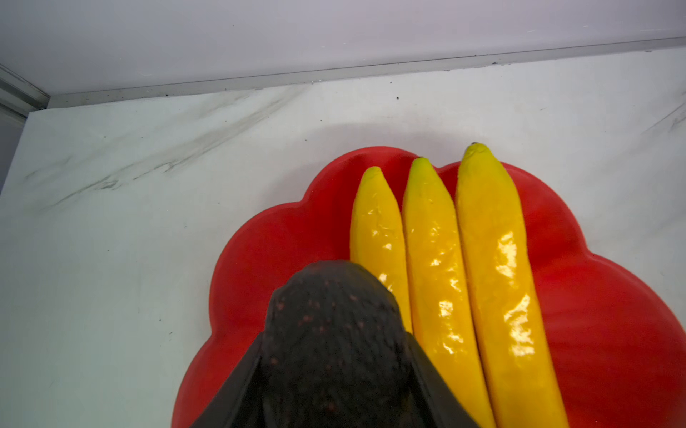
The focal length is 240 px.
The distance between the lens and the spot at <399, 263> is 13.5 cm.
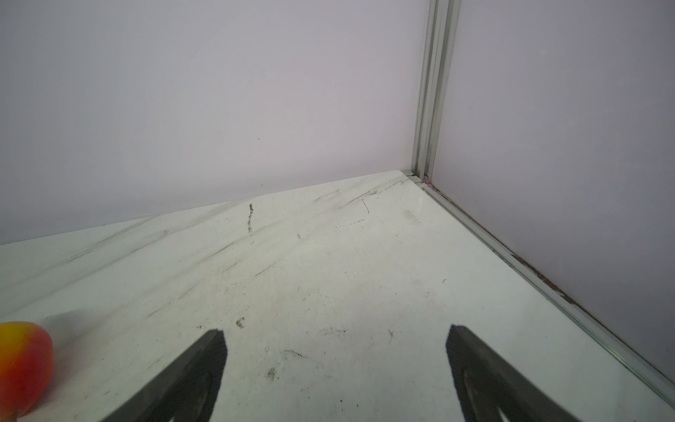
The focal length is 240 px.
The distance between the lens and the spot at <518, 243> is 32.2 cm.
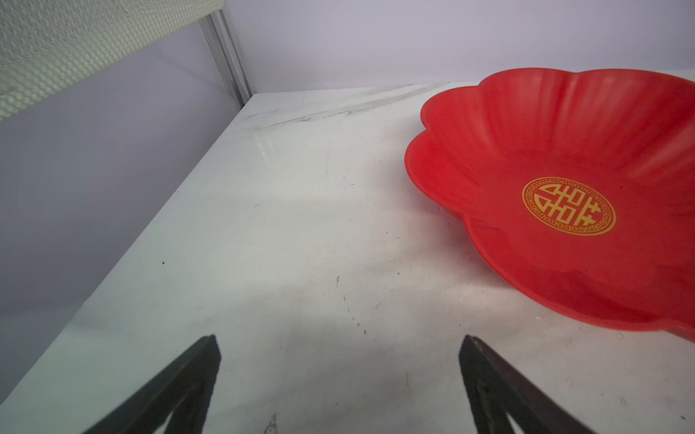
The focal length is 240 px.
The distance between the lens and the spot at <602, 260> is 16.1 cm.
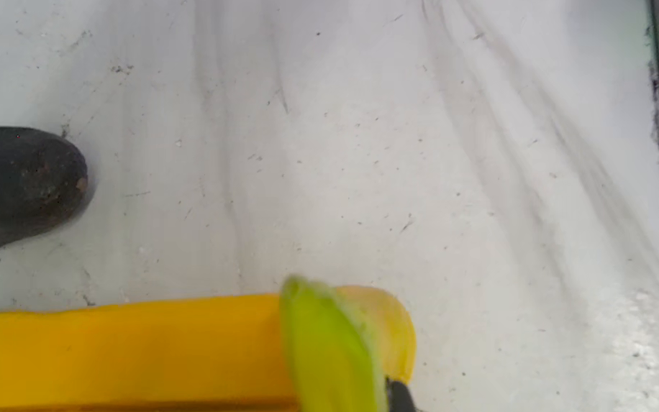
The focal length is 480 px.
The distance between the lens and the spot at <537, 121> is 21.8 cm.
